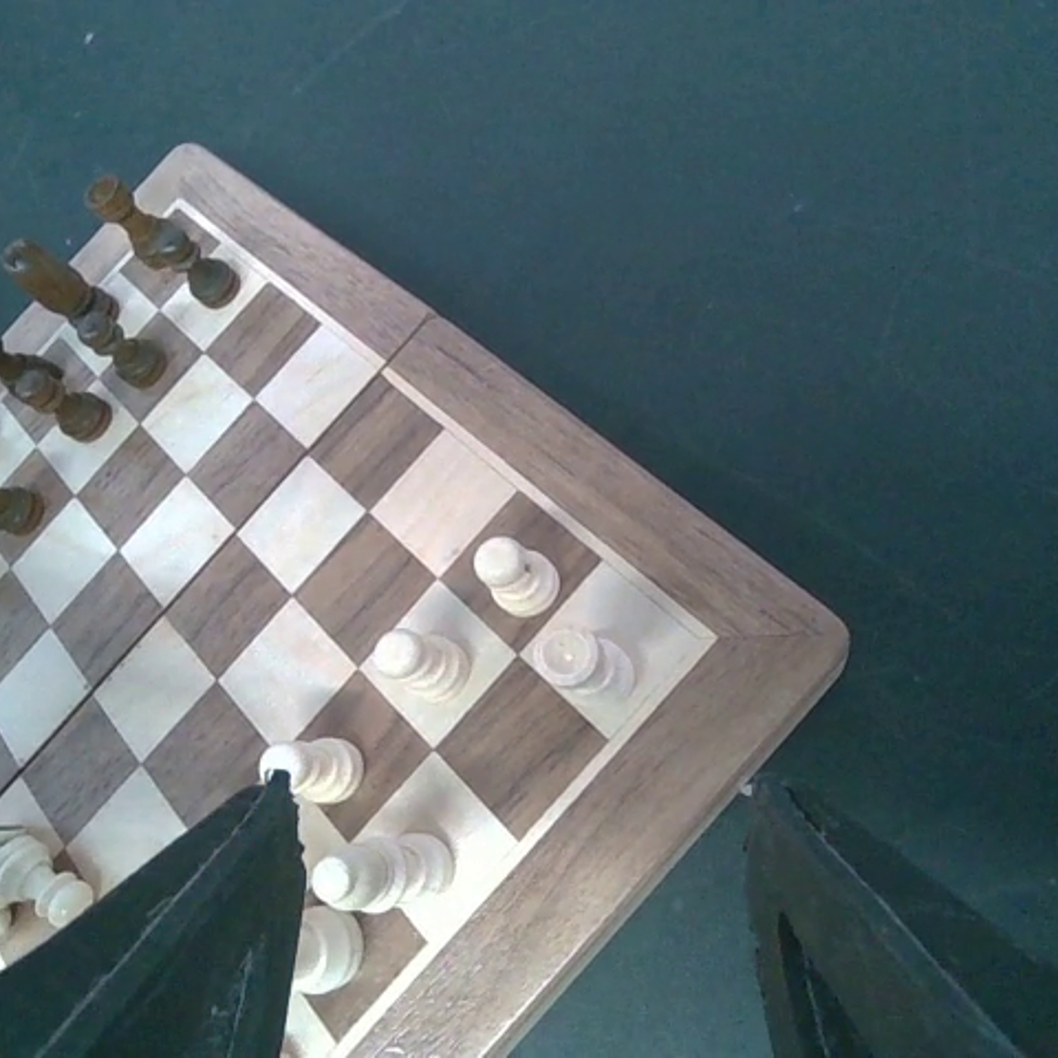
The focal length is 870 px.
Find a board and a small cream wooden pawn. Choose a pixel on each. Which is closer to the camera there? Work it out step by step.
Board: pixel (283, 505), depth ≈ 24.4 cm
Small cream wooden pawn: pixel (378, 876), depth ≈ 16.9 cm
Compare the depths: 16.9 < 24.4
Answer: small cream wooden pawn
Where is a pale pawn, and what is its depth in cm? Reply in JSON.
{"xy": [333, 942], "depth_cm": 18.9}
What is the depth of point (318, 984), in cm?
18.6
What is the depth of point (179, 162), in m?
0.311
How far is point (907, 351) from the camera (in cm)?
22.5
